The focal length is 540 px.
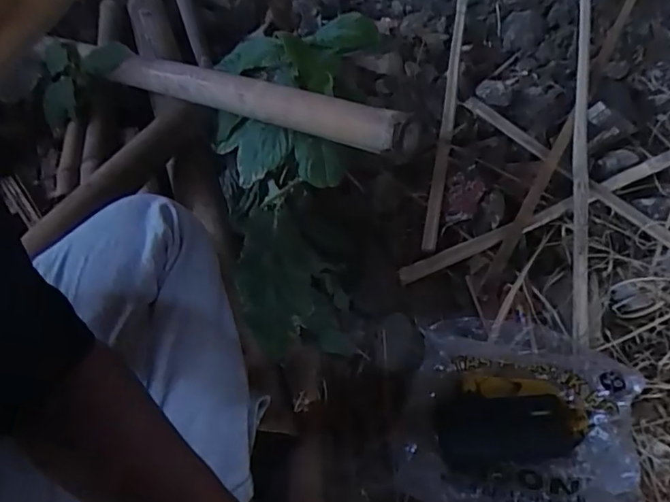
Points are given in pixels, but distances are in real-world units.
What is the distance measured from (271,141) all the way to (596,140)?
1.980ft

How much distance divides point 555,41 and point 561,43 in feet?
0.044

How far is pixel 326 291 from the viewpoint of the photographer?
2.577 feet

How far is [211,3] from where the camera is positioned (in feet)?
3.980

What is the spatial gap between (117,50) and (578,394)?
0.879 meters

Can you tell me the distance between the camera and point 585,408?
2.301 ft

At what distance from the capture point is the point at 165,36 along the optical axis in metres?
1.057

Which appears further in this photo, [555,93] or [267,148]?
[555,93]

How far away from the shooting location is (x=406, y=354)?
31.10 inches

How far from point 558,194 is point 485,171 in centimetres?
12.8

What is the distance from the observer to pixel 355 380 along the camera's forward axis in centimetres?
75.9

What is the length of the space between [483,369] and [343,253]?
260mm

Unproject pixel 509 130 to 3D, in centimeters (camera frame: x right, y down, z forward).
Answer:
(32.8, -22.7, 101.9)

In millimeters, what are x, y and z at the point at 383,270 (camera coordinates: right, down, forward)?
(74, 30, 836)

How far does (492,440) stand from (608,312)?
283 millimetres

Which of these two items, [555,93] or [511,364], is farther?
[555,93]

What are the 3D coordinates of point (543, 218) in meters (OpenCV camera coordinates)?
(0.341, -0.053, 0.890)

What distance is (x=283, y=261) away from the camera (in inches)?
26.52

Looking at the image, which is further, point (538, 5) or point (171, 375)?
point (538, 5)

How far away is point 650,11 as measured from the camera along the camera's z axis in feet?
3.763

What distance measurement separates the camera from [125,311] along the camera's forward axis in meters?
0.524

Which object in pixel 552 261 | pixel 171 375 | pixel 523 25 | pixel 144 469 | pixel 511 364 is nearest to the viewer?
pixel 144 469

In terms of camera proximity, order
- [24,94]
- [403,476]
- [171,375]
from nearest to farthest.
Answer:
[171,375]
[403,476]
[24,94]
